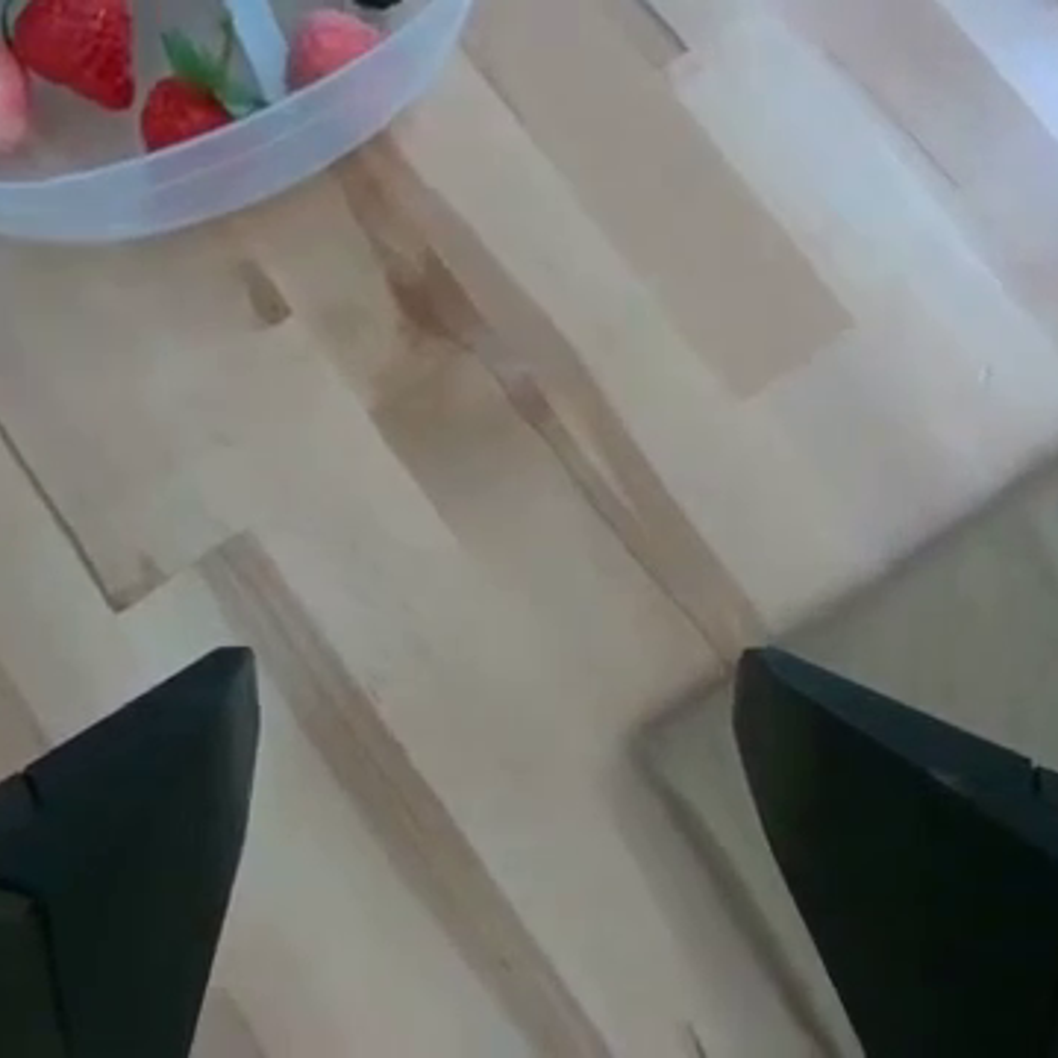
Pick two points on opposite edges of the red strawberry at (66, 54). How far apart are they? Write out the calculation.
Physical size ≈ 3.0 cm
Opposite edges: (16, 54), (130, 54)
Apparent size = 130 − 16 = 114 px
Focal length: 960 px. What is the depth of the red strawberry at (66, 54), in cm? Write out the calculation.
Depth = focal length × physical size / apparent size = 960 × 3.0 / 114 = 25.3 cm
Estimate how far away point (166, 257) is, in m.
0.278
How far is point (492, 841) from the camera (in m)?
0.254
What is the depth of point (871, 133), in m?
0.288
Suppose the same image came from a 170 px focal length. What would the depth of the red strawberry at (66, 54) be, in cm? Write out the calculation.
Depth = focal length × physical size / apparent size = 170 × 3.0 / 114 = 4.5 cm
